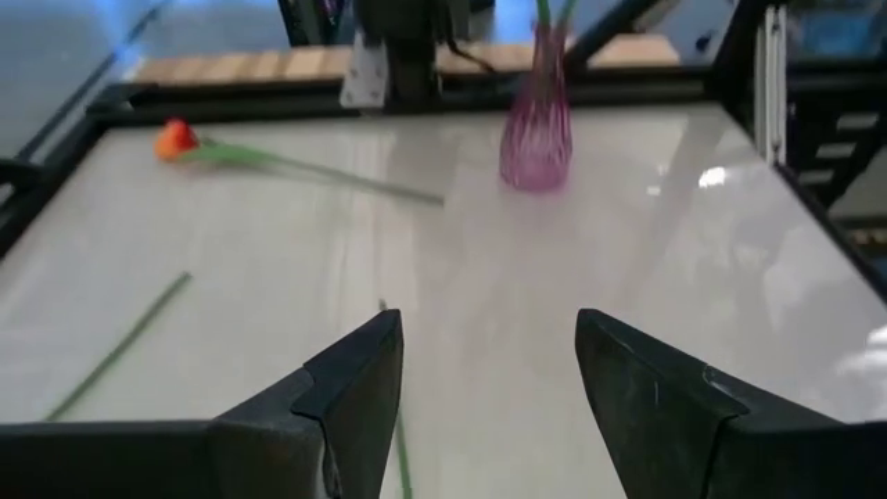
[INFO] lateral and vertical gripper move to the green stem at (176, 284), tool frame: left 23.4 cm; down 9.4 cm
